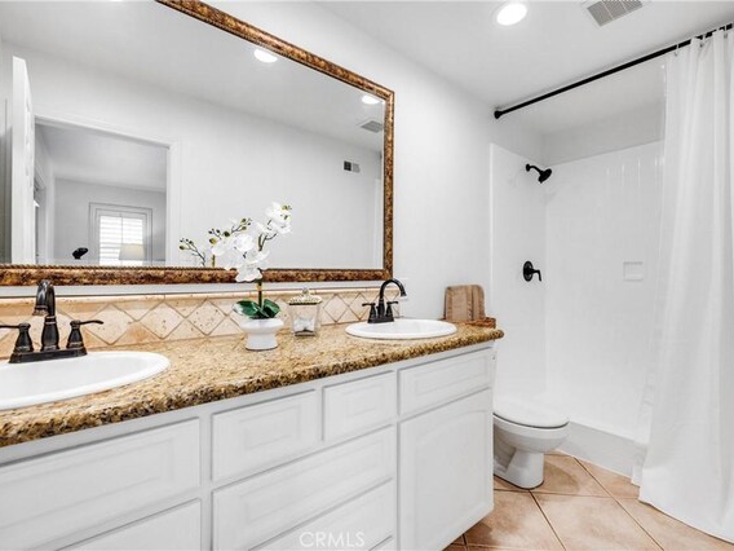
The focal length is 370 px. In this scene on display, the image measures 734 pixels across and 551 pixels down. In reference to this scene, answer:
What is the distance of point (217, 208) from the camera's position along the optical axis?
137cm

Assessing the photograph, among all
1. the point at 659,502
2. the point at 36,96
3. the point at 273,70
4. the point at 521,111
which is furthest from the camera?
the point at 521,111

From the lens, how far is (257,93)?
1497mm

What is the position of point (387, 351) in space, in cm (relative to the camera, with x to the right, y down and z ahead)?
(6, 23, 113)

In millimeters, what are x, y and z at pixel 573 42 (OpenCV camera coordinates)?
(1061, -1202, 1899)

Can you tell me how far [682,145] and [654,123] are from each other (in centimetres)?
84

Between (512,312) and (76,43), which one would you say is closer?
(76,43)

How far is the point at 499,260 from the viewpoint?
2548 millimetres

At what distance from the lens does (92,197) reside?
1.15 metres

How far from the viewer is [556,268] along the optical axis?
2.95 meters

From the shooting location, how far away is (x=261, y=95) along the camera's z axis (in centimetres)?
151

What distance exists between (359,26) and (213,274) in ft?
4.58

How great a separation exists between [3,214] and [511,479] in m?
2.42

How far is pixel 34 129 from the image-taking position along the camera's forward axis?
41.8 inches

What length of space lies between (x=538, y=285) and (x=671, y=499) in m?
1.53

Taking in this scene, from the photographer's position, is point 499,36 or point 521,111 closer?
point 499,36

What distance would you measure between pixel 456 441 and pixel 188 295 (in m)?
1.12

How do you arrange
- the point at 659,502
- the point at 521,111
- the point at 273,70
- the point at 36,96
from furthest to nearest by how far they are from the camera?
1. the point at 521,111
2. the point at 659,502
3. the point at 273,70
4. the point at 36,96

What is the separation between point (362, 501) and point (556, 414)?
1360mm

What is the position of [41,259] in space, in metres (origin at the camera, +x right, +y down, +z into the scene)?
(-0.95, -0.05, 1.06)

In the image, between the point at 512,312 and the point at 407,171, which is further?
the point at 512,312

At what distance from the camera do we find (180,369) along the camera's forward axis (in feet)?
2.92

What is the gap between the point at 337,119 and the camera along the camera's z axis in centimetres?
174
